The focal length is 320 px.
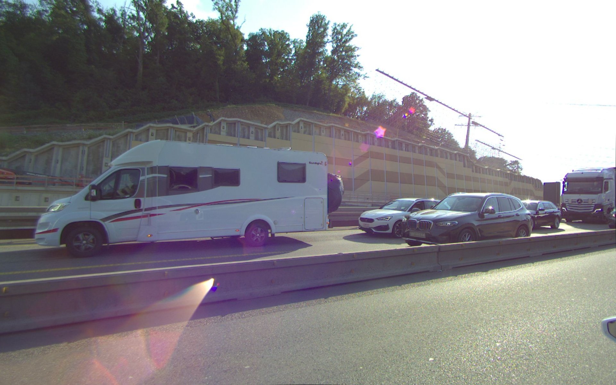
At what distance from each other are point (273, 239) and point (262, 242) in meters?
0.71

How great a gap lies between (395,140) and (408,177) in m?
9.06

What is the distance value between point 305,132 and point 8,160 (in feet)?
136

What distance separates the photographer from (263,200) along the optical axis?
903 centimetres

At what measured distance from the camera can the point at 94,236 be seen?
714cm

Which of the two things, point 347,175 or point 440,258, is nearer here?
point 440,258

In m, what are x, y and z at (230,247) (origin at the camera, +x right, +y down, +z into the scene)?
(-2.14, 1.36, 8.47)

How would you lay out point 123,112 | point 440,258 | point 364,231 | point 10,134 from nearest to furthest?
point 440,258 → point 364,231 → point 10,134 → point 123,112

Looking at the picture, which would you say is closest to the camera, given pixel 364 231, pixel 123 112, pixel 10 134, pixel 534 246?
pixel 534 246

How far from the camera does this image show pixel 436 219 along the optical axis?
8.69 metres

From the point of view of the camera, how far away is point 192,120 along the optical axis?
5151cm

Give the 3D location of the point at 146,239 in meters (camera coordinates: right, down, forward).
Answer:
(-3.96, 1.05, 7.63)

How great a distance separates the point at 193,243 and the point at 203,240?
50 centimetres

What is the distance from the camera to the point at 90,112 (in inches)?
2379

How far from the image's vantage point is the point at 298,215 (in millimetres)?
9604

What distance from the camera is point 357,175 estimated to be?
214ft

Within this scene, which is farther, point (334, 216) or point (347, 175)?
point (347, 175)

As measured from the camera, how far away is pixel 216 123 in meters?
49.9

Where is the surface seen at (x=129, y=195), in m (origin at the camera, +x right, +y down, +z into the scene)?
(-4.24, 0.02, 7.42)

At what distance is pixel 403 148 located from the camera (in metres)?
76.5

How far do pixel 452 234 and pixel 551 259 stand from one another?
7.29 ft

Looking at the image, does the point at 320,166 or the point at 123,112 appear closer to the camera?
the point at 320,166

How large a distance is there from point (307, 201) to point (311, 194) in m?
0.27
